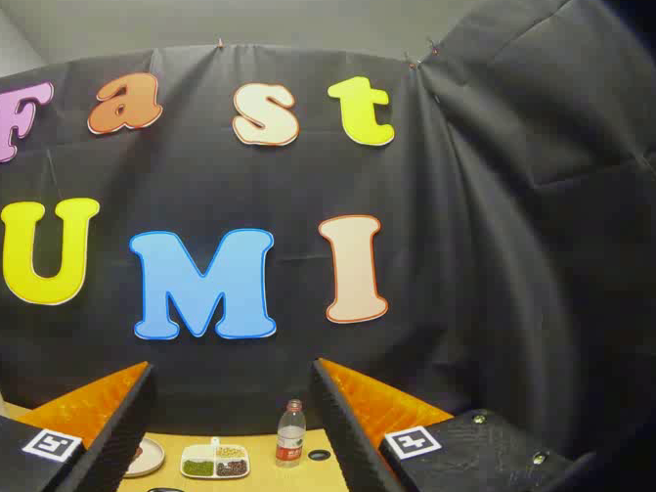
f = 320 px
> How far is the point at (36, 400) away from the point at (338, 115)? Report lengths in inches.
51.5
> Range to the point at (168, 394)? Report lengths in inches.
25.1
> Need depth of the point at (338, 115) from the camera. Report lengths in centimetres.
87.6
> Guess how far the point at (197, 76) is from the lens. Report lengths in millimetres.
760
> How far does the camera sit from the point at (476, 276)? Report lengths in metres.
0.805
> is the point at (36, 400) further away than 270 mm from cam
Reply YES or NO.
YES
